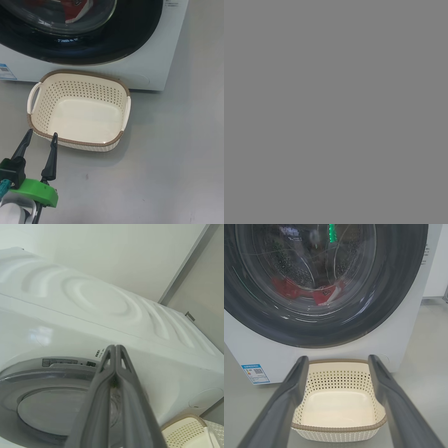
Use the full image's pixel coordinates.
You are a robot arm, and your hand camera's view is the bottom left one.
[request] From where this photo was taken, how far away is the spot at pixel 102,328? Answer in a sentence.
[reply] The z-distance from the camera to the spot at pixel 102,328 is 322 millimetres.
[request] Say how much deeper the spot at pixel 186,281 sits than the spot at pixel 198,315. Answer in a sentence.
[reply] Seen from the camera, the spot at pixel 186,281 lies further off than the spot at pixel 198,315 by about 160 millimetres.
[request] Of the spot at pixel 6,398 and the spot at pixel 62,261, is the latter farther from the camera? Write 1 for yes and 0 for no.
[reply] 1
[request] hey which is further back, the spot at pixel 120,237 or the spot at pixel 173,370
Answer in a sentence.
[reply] Between the spot at pixel 120,237 and the spot at pixel 173,370, the one lying at greater depth is the spot at pixel 120,237.
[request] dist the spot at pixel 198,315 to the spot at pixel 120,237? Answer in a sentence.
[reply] The distance of the spot at pixel 198,315 from the spot at pixel 120,237 is about 484 millimetres.
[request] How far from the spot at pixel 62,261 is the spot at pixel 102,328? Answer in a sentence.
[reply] The distance of the spot at pixel 102,328 from the spot at pixel 62,261 is about 542 millimetres.
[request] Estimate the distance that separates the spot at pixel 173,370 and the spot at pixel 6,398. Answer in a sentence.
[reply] The vector from the spot at pixel 173,370 to the spot at pixel 6,398 has a length of 390 millimetres.
